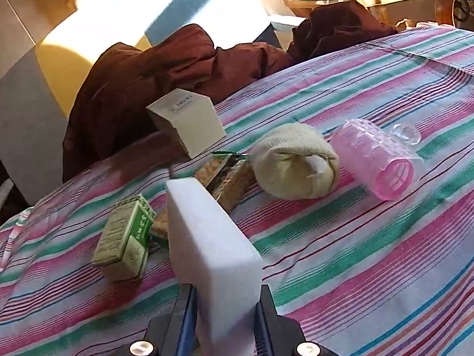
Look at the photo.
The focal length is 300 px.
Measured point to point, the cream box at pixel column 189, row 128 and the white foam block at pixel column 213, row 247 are 206 mm apart.
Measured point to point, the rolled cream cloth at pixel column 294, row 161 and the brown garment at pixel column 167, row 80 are 238 mm apart.
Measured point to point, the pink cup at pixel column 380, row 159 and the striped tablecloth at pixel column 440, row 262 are 68 mm apart.
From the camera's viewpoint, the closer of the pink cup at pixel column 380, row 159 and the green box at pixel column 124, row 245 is the pink cup.
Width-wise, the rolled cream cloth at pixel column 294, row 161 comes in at 54 mm.
